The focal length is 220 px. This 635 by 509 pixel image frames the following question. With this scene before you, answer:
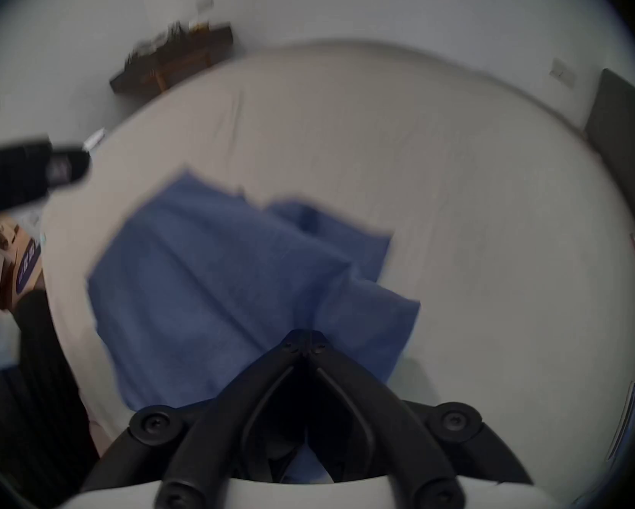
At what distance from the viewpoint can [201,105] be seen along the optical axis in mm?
381

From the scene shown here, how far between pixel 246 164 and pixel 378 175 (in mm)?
149

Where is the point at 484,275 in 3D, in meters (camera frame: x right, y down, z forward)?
(0.136, 0.019, 0.144)

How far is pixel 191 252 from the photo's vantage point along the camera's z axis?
0.544 feet

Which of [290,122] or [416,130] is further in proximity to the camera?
[290,122]

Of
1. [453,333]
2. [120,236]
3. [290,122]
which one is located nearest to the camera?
[453,333]

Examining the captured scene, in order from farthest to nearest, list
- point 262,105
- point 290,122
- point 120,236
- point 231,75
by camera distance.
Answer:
1. point 231,75
2. point 262,105
3. point 290,122
4. point 120,236

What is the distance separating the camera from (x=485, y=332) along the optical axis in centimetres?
12.3

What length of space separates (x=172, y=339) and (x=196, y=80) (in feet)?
3.23

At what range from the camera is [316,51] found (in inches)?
24.77

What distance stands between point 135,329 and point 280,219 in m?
0.16

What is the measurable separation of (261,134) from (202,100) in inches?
13.37

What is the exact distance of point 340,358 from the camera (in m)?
0.08

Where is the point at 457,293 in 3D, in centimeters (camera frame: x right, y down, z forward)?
(10.4, 3.0, 14.0)

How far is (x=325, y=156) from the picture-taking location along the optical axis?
226 mm

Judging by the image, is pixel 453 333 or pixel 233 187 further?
pixel 233 187

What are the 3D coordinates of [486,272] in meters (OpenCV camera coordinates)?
(0.140, 0.016, 0.146)

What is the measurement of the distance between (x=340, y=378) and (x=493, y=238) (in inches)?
7.42

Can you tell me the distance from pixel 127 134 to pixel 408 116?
709 millimetres

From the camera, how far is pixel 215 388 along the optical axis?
0.378 ft

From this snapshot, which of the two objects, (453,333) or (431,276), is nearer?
(453,333)

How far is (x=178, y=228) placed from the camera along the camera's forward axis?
180 millimetres

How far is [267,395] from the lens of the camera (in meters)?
0.06
